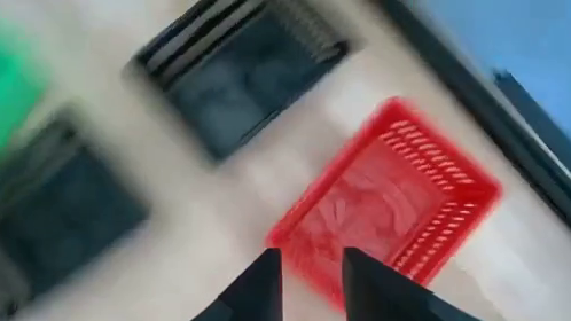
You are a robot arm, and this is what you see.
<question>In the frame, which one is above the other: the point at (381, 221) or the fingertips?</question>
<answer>The point at (381, 221)</answer>
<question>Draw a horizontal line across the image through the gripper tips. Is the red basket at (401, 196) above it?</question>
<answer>Yes</answer>
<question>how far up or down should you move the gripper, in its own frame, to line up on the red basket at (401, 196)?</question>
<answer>Down by 5.2 centimeters</answer>
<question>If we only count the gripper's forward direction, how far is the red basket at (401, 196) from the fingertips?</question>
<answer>21.6 centimeters</answer>
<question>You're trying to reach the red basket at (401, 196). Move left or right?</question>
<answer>Right</answer>
